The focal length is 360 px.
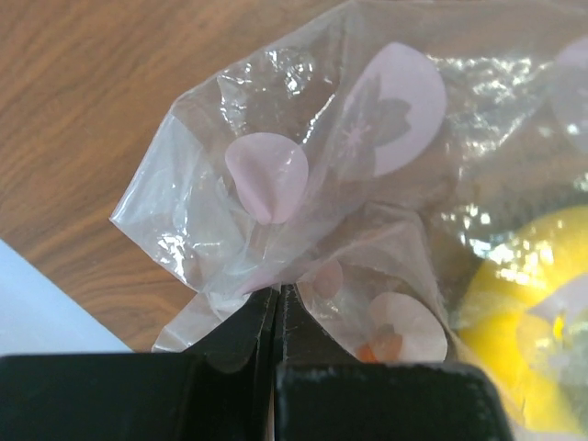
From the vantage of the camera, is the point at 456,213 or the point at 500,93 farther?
the point at 456,213

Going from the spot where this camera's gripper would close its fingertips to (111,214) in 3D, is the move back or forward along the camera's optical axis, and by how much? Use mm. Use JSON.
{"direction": "forward", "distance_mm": 43}

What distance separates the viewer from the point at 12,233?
23.2 centimetres

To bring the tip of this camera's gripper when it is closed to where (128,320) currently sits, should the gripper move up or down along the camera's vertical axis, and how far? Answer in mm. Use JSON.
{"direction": "down", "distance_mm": 47}

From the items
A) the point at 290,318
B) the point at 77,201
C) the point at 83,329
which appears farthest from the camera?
the point at 83,329

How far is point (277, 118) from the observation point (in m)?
0.12

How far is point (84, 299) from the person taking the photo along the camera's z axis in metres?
0.26

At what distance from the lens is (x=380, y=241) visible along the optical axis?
0.13 meters

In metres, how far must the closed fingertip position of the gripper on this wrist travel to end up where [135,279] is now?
0.12

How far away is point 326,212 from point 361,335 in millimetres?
53

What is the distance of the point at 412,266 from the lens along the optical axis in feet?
0.44

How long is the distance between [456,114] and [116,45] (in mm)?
120

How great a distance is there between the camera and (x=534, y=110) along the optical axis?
0.10 metres

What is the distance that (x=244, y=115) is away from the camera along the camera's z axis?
0.405 ft

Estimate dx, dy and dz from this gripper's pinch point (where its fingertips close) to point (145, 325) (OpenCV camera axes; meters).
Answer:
(-0.105, 0.050, 0.112)

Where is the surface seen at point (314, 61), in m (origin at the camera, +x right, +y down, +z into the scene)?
(0.005, -0.050, 0.110)

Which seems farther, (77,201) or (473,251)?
(77,201)

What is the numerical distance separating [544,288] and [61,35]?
0.19m

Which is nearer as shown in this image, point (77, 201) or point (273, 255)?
point (273, 255)

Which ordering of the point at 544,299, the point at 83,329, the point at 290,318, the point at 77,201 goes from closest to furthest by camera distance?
the point at 290,318 → the point at 544,299 → the point at 77,201 → the point at 83,329

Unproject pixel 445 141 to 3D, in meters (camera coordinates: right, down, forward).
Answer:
(0.044, -0.025, 0.109)

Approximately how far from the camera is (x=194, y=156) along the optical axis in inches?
5.35

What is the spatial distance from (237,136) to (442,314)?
10.2 cm

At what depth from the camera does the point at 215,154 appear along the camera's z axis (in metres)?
0.13

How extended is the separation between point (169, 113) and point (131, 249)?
0.10m

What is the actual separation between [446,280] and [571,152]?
0.189 ft

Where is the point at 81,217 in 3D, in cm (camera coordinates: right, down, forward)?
(-12.3, -0.4, 20.0)
